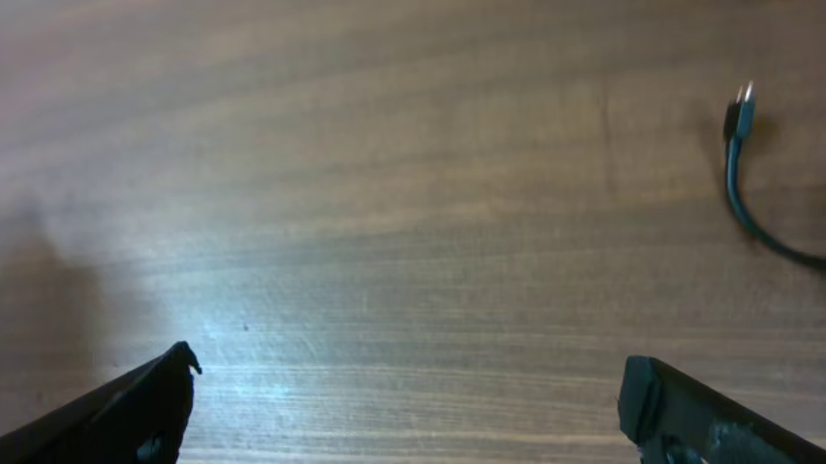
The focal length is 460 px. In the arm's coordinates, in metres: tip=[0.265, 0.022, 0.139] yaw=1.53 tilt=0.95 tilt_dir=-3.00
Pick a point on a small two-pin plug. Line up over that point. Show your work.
Small two-pin plug: at (740, 112)
Going straight down, the gripper lands at: (489, 425)
Error right in the image ≈ 0.149 m
Error up in the image ≈ 0.151 m
Image right, in the arm's axes = (cos(yaw), sin(yaw)) = (cos(1.53), sin(1.53)) = (0.041, 0.999)
Image up, in the arm's axes = (-sin(yaw), cos(yaw)) = (-0.999, 0.041)
Move = error right * image right + error up * image up = 0.149 * (0.041, 0.999) + 0.151 * (-0.999, 0.041) = (-0.145, 0.155) m
New position = tip + move = (0.265, 0.022) + (-0.145, 0.155) = (0.120, 0.177) m
Distance to move = sqrt((-0.145)^2 + 0.155^2) = 0.212 m
Lined up already (within 0.02 m)? 0.212 >= 0.02, so no
